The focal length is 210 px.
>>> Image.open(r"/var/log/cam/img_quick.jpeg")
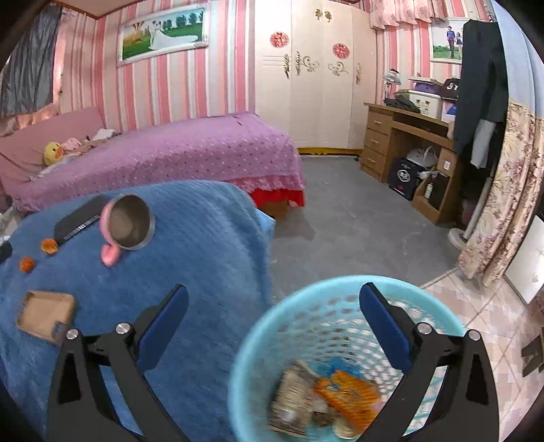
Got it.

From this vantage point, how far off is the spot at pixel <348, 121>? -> approx. 7.5 feet
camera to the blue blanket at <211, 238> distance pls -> approx. 0.9 feet
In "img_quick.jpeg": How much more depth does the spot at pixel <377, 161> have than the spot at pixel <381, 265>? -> approx. 2.9 feet
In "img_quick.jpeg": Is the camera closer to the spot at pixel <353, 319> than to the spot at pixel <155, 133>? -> yes
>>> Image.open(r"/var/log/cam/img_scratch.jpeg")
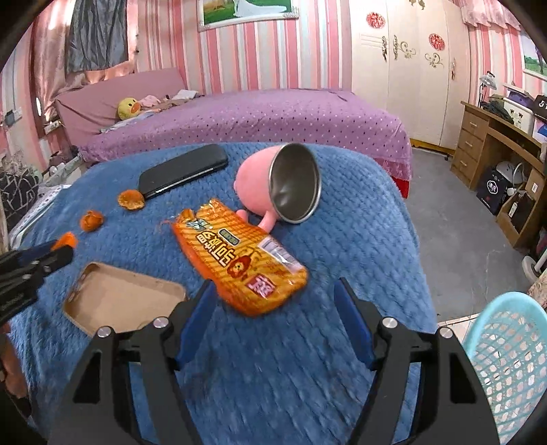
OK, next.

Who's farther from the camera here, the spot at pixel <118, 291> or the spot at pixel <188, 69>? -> the spot at pixel <188, 69>
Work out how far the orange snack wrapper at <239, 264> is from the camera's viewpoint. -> approx. 0.5 feet
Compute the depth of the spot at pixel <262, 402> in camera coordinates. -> approx. 0.3 feet
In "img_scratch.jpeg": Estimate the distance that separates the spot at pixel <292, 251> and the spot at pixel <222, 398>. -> approx. 0.4 feet
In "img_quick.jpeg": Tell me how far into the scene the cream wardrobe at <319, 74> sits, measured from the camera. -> approx. 6.3 feet
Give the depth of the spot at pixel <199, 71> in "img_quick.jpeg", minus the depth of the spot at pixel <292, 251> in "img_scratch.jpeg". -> 6.3 feet
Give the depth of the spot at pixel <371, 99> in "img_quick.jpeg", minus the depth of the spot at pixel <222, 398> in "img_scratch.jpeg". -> 6.8 feet
